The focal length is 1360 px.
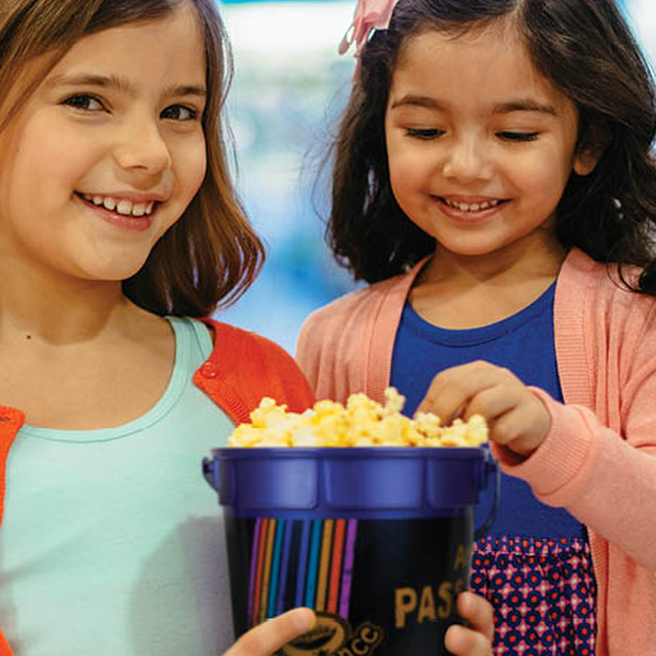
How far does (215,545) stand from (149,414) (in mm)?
116

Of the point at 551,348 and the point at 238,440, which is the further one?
the point at 551,348

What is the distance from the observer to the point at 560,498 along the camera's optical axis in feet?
3.63

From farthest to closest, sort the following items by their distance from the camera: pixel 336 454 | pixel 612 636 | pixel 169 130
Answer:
pixel 612 636 → pixel 169 130 → pixel 336 454

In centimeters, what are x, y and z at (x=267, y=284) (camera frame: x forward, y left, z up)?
(1073, 48, 34)

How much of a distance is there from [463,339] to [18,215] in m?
0.52

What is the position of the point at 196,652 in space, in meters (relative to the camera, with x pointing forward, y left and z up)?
(1.02, 0.10, -0.24)

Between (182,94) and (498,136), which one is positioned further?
(498,136)

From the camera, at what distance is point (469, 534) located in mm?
930

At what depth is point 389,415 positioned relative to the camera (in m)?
0.94

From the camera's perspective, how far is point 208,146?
121cm

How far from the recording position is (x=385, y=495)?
86cm

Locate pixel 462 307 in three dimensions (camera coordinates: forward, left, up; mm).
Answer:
(1438, -140, 21)

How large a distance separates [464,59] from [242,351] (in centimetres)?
39

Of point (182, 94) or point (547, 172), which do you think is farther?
point (547, 172)

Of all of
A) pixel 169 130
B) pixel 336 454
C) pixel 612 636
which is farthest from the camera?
pixel 612 636

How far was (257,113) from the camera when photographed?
9.75 m

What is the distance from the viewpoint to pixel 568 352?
133cm

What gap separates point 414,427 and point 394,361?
19.2 inches

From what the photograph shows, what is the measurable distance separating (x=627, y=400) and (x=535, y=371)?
10 centimetres

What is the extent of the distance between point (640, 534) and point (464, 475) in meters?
0.33

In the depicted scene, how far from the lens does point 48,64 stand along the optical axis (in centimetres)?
102

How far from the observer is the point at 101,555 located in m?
1.01
